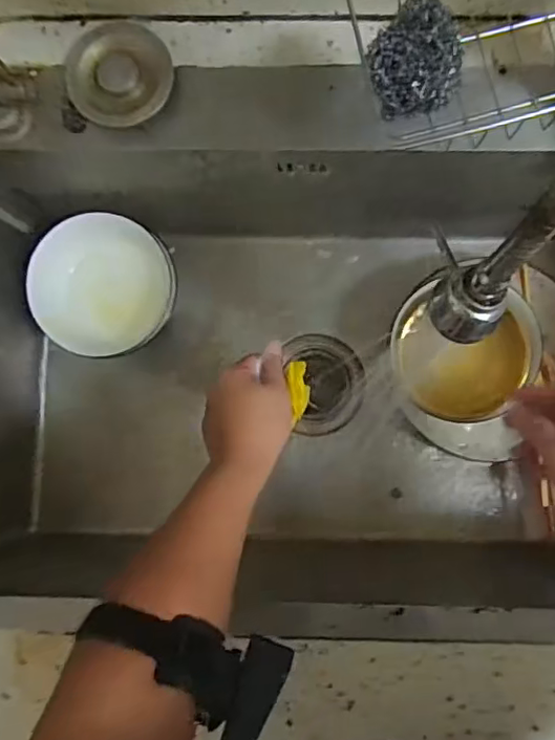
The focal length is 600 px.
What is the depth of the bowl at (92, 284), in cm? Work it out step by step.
Opposite edges: (24, 284), (177, 284)
Physical span ≈ 15.1 cm
Span in the image = 177 - 24 = 153 px
Distance = focal length * physical span / span in the image = 600 * 15.1 / 153 = 59.2 cm
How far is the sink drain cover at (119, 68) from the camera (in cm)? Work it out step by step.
Opposite edges: (64, 74), (175, 74)
Physical span ≈ 8.9 cm
Span in the image = 175 - 64 = 111 px
Distance = focal length * physical span / span in the image = 600 * 8.9 / 111 = 48.1 cm
